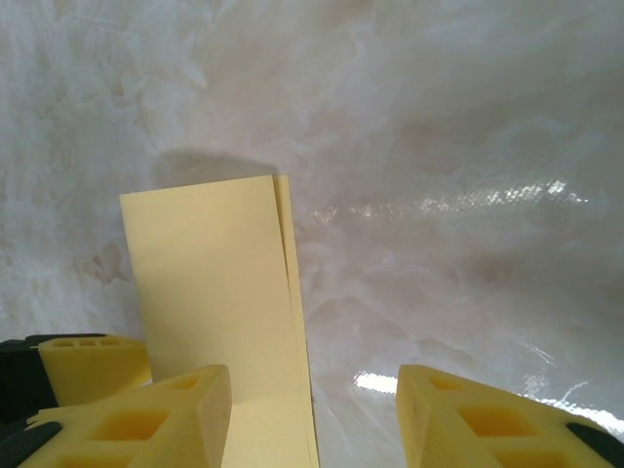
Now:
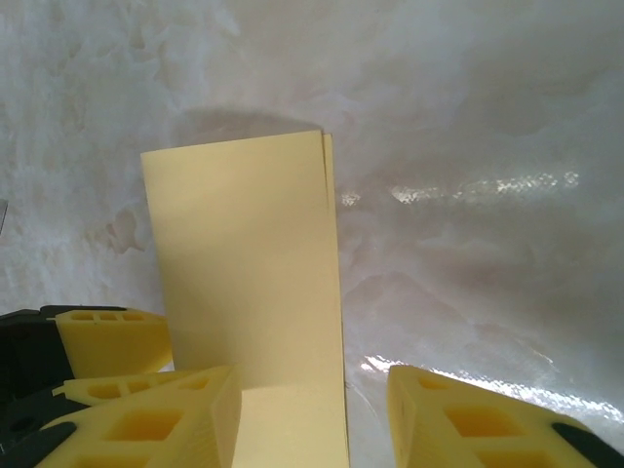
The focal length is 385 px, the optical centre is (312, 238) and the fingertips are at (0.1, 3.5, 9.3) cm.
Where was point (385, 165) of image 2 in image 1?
[334, 201]
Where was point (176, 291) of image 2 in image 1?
[155, 319]
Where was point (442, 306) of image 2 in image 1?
[388, 325]
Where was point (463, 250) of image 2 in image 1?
[402, 274]
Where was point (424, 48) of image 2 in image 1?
[359, 101]
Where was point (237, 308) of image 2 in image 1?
[211, 333]
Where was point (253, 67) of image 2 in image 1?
[219, 115]
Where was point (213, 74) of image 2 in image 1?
[185, 120]
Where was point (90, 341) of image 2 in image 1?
[70, 367]
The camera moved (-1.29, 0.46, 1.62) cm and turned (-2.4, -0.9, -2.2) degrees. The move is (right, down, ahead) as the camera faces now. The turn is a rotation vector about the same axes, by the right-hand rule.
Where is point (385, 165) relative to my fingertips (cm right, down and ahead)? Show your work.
Same point in image 1: (334, 201)
Lens distortion: small
Without the rotation = (334, 201) rotated by (2.4, 0.9, 2.2) degrees = (342, 186)
Shift in x = 342 - 385 = -43 px
Pixels from centre = 342 - 312 = 30 px
Depth = (focal length * move right - pixels from centre * move ahead) / shift = (385 * (-1.29) - 30 * 1.62) / (-43) = (-496.65 - 48.6) / (-43) = -545.25 / (-43) = 12.7 cm
Right of the camera = (x - centre x) * depth / focal length = (385 - 312) * 12.7 / 385 = 2.4 cm
Down from the camera = (y - centre y) * depth / focal length = (165 - 238) * 12.7 / 385 = -2.4 cm
From the fingertips = (right, down, depth) - fingertips = (2.4, -2.4, 12.7) - (0.1, 3.5, 9.3) = (2.3, -5.9, 3.4) cm
If I closed now, would that point be between the fingertips? no
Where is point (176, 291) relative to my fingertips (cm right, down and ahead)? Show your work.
Same point in image 1: (155, 319)
Lens distortion: small, but the shift is too small to rely on once the turn is undone
Estimated depth ≈ 15.5 cm
Right of the camera = (x - centre x) * depth / focal length = (176 - 312) * 15.5 / 385 = -5.5 cm
Down from the camera = (y - centre y) * depth / focal length = (291 - 238) * 15.5 / 385 = 2.1 cm
From the fingertips = (right, down, depth) - fingertips = (-5.5, 2.1, 15.5) - (0.1, 3.5, 9.3) = (-5.6, -1.4, 6.2) cm
If I closed now, would that point be between the fingertips? no
